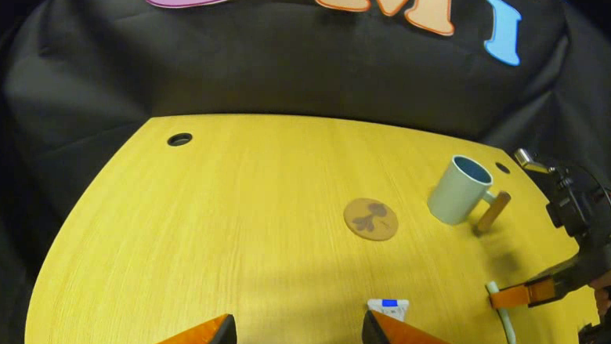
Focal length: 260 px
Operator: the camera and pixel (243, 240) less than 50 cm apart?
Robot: Yes
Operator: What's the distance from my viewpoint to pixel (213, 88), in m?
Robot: 0.528 m.
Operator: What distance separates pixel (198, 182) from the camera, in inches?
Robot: Roughly 14.4 in.
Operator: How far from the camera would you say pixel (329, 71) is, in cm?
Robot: The depth is 52.6 cm.
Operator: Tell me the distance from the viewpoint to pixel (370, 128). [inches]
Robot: Pixel (370, 128) sits about 24.4 in away.
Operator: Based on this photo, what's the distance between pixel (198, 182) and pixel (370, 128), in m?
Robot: Around 0.440 m.
